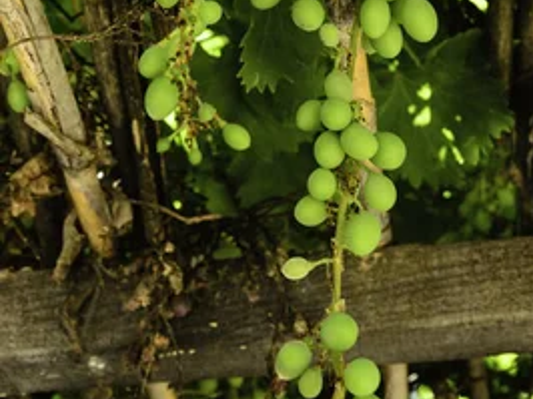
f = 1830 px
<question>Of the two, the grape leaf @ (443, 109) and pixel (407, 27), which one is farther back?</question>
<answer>grape leaf @ (443, 109)</answer>
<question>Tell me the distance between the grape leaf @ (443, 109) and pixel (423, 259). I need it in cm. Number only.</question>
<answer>9.6</answer>
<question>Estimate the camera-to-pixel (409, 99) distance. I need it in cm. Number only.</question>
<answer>106.9</answer>
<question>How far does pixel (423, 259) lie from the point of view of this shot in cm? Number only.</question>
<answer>100.7</answer>
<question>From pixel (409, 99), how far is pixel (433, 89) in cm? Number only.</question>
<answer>1.8</answer>
